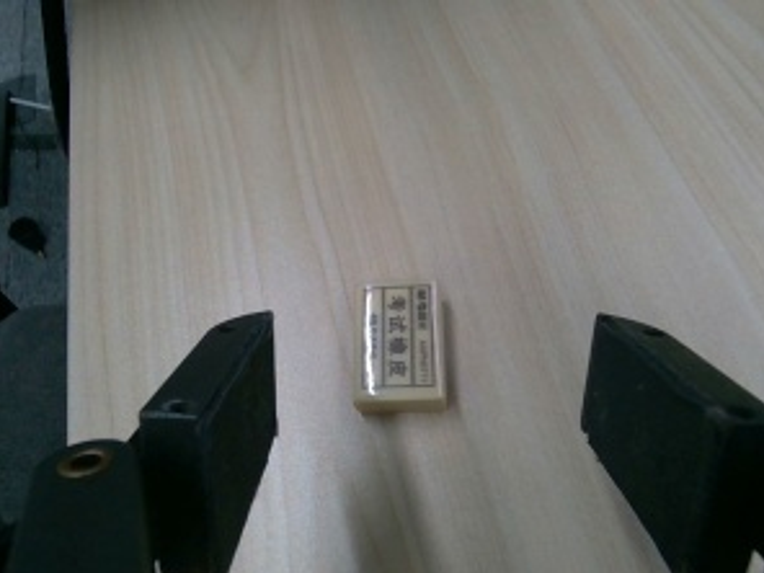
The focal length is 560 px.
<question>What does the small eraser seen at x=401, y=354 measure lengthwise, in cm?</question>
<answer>3.3 centimetres, roughly.</answer>
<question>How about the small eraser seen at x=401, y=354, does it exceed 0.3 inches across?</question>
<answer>Yep</answer>
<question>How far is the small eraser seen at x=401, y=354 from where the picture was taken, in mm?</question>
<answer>It's roughly 138 millimetres from the lens.</answer>
